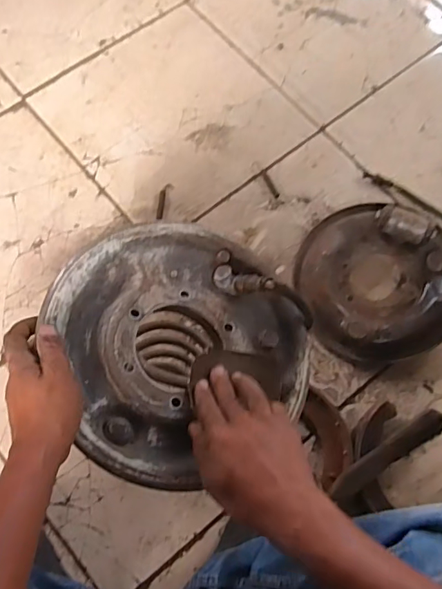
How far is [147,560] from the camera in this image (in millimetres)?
672

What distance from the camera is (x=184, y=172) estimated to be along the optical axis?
3.022 ft

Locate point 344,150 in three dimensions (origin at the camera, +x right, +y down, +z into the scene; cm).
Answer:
(22.5, -26.3, 97.9)

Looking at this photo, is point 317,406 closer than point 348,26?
Yes

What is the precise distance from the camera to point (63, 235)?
86.0 centimetres

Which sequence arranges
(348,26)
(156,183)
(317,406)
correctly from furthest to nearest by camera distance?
(348,26) → (156,183) → (317,406)

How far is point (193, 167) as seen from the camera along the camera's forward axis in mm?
928

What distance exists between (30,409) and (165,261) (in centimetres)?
21.5

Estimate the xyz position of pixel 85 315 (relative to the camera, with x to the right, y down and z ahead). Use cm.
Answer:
(-14.0, 2.4, 48.7)

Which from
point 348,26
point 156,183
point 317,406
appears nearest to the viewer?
point 317,406

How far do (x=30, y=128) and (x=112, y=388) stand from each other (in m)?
0.674

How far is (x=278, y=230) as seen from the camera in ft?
2.971

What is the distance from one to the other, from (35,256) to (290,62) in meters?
0.635

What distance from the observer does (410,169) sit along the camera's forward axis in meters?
0.978

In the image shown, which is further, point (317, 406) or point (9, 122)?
point (9, 122)

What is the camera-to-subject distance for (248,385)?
46.2 cm

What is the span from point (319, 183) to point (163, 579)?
0.728 m

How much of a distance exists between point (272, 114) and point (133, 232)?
0.585 meters

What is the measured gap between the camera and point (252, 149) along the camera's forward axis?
37.64 inches

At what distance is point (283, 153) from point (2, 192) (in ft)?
1.712

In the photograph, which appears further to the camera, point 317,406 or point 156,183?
point 156,183

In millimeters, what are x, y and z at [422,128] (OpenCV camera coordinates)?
(379, -309, 1016)

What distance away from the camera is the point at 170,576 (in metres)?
0.669
